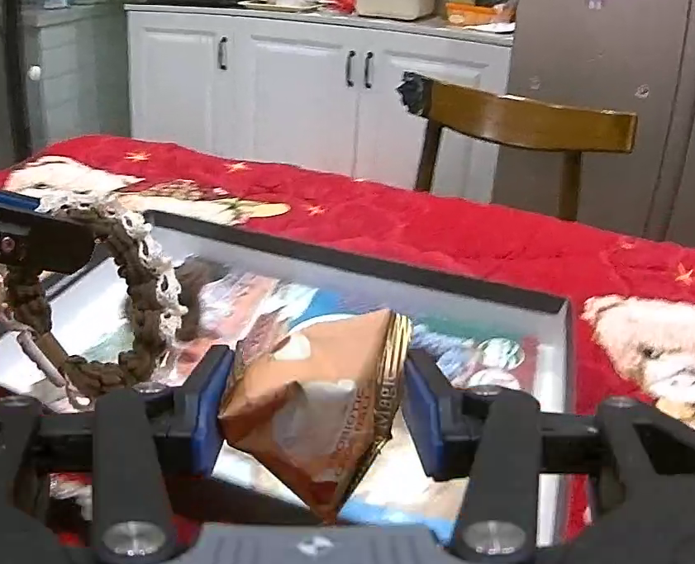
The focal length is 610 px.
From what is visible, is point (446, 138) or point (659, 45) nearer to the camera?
point (659, 45)

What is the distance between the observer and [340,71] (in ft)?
5.893

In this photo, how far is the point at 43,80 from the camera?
1.820 meters

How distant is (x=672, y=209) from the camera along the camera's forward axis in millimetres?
1313

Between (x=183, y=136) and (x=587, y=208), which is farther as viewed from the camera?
(x=183, y=136)

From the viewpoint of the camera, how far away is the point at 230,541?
59 mm

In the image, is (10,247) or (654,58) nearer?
(10,247)

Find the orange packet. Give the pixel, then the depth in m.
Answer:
(313, 414), 0.127 m

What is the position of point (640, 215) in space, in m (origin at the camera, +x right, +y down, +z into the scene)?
(0.702, -0.145, 1.353)

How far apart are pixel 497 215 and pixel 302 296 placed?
25.6 cm

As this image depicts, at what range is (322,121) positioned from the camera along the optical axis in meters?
1.892

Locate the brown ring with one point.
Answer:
(145, 300)

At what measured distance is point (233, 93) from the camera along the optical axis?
1.952 meters

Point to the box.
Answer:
[559,340]

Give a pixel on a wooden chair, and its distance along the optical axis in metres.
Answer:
(530,131), 1.082 metres

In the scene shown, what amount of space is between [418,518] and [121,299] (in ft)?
0.839

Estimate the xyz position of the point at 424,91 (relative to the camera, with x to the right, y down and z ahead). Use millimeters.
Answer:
(149, -361, 1130)

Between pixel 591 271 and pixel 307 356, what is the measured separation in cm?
42.8

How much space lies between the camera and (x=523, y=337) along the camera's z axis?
400 millimetres

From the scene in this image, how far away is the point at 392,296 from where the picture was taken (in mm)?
424

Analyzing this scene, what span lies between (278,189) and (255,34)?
4.639 feet
